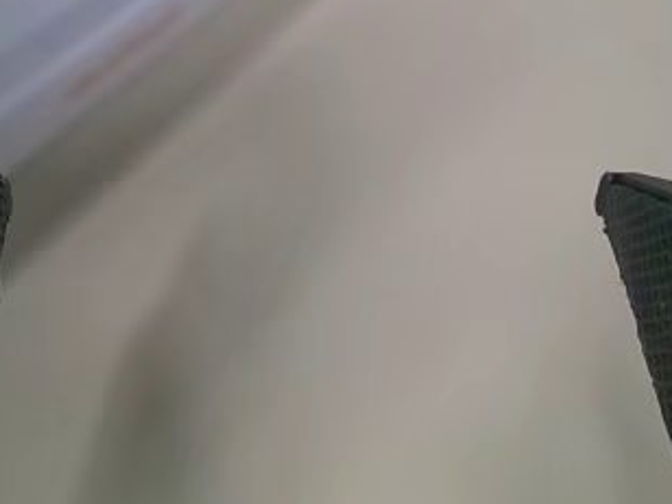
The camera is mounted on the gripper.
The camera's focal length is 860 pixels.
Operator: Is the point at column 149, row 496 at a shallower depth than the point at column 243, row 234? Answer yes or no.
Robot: Yes.
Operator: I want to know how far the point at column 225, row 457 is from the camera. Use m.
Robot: 0.146
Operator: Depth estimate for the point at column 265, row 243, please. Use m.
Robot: 0.165
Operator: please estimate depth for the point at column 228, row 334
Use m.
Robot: 0.155
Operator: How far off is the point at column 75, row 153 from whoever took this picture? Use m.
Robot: 0.157
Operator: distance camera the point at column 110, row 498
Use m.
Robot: 0.135
